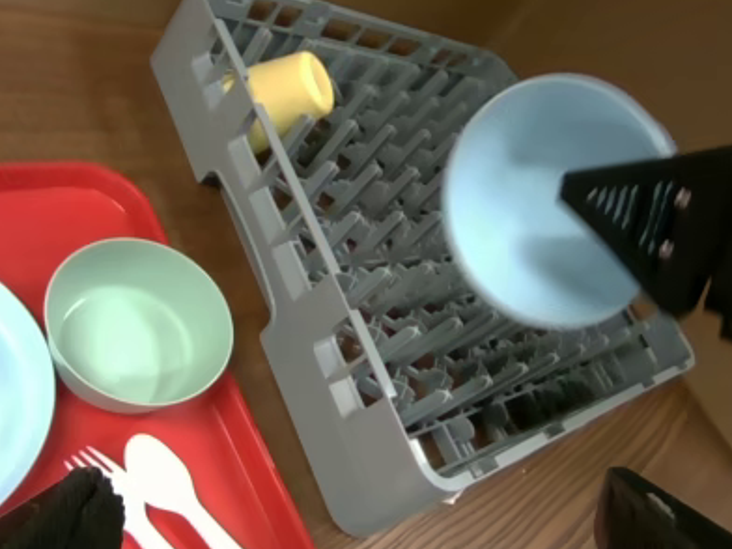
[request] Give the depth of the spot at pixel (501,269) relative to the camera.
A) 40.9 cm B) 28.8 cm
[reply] B) 28.8 cm
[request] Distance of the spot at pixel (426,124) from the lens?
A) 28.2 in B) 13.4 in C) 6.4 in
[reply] A) 28.2 in
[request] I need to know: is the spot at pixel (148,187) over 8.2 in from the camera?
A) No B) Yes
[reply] B) Yes
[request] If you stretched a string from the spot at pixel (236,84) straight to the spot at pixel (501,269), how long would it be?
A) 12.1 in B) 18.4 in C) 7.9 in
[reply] A) 12.1 in
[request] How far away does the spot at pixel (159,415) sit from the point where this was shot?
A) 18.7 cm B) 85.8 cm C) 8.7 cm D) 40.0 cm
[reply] D) 40.0 cm
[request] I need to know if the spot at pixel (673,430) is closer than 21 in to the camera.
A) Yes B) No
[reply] B) No
